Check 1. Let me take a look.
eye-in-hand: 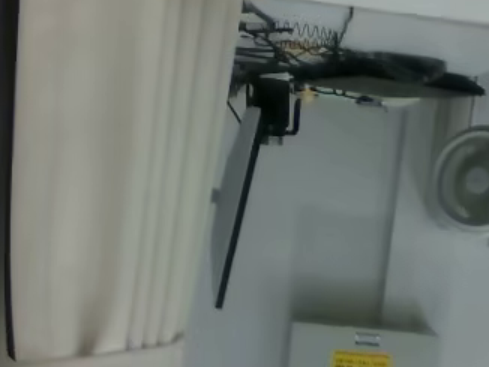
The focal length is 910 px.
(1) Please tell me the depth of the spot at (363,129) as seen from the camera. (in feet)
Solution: roughly 10.3 feet
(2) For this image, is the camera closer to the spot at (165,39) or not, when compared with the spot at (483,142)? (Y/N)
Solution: Y
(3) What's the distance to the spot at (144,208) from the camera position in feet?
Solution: roughly 2.6 feet
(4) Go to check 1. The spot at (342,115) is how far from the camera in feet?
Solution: roughly 10.3 feet
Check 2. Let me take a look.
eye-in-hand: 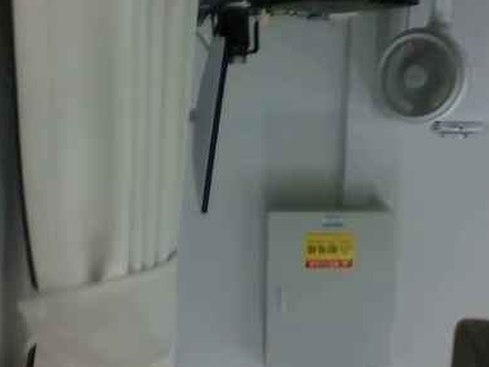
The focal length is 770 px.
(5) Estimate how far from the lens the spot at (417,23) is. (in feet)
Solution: roughly 9.7 feet
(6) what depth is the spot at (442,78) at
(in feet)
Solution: roughly 9.6 feet
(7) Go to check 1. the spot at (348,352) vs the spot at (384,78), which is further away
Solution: the spot at (348,352)
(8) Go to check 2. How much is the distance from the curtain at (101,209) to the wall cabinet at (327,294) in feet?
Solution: roughly 8.4 feet
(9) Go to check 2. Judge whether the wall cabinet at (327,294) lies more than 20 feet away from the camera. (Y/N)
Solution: N
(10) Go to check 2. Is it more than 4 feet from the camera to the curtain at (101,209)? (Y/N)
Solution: N
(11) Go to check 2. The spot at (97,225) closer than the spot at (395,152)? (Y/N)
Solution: Y
